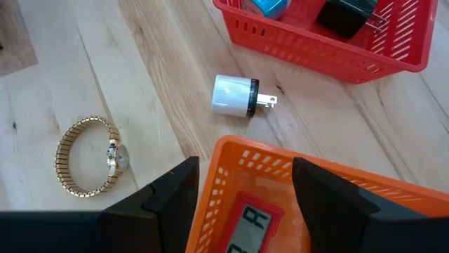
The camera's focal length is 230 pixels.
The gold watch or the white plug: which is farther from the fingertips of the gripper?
the gold watch
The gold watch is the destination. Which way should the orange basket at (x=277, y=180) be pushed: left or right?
left
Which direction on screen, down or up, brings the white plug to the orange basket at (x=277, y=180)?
down
